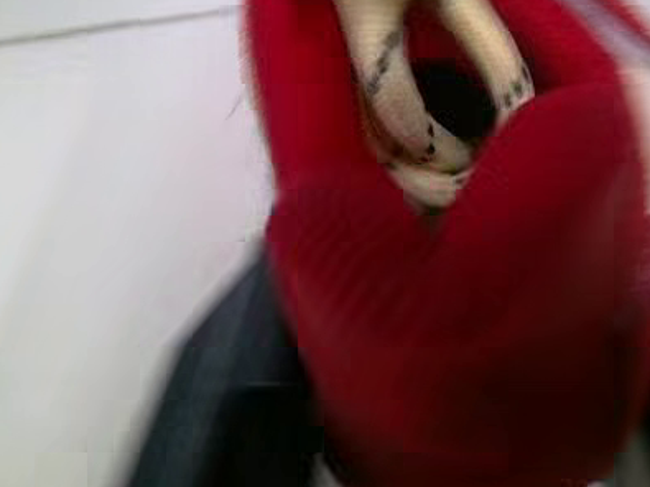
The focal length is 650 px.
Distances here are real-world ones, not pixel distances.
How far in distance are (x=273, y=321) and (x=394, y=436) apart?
0.02 m

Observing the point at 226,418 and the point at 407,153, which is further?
the point at 407,153

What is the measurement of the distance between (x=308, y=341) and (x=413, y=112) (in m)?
0.03

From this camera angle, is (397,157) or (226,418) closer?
(226,418)

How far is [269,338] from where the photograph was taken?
67 mm

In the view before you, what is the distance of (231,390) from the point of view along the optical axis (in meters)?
0.06

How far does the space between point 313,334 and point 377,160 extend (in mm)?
25

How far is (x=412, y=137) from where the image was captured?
3.23 inches

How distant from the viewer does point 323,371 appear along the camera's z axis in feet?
0.21

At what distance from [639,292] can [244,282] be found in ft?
0.14

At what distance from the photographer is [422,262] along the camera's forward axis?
0.206 ft

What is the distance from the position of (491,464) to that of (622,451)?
0.058 feet

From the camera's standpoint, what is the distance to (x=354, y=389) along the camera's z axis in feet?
0.20

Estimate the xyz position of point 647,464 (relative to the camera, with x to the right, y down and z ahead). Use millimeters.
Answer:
(36, 25, 68)

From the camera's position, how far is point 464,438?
0.06m

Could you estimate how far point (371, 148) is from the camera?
80 mm

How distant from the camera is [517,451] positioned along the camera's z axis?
0.206 ft

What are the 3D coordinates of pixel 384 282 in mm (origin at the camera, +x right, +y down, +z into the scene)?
(6, 4, 61)

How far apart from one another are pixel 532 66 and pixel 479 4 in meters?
0.01

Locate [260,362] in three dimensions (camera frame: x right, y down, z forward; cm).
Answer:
(-0.6, 1.2, 6.5)
